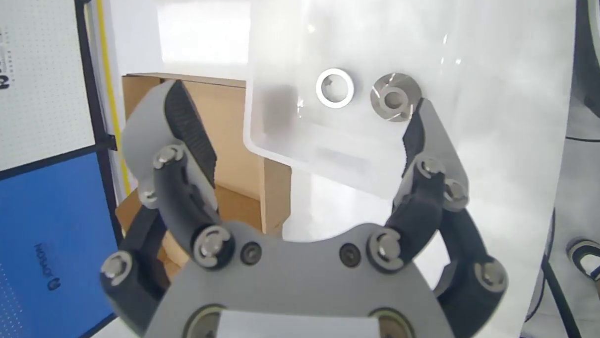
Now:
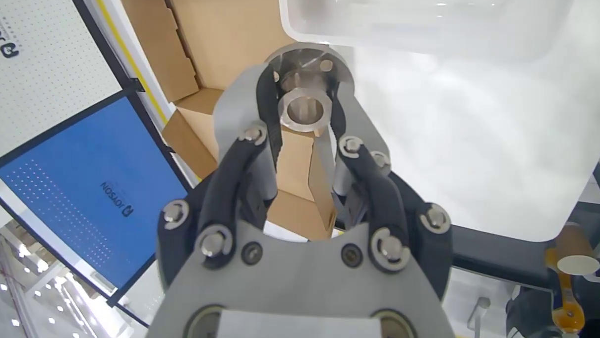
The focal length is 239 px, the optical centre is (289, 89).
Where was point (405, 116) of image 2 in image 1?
hidden
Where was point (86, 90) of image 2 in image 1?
[59, 137]
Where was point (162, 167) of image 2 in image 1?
[107, 239]
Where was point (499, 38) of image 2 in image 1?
hidden
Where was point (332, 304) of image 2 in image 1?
on the gripper
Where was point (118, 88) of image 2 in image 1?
[92, 142]
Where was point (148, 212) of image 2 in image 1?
[76, 291]
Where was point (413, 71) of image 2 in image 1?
[356, 191]
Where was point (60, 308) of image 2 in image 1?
out of view
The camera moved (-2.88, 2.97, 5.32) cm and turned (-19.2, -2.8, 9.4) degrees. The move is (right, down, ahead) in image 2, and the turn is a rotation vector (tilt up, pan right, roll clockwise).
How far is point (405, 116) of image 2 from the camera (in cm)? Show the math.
Same point in image 1: hidden, so can't triangulate
Depth ≈ 30.8 cm
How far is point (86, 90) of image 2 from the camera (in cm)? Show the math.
Same point in image 1: (59, 137)
Lens distortion: too large to triangulate
Depth ≈ 132.0 cm
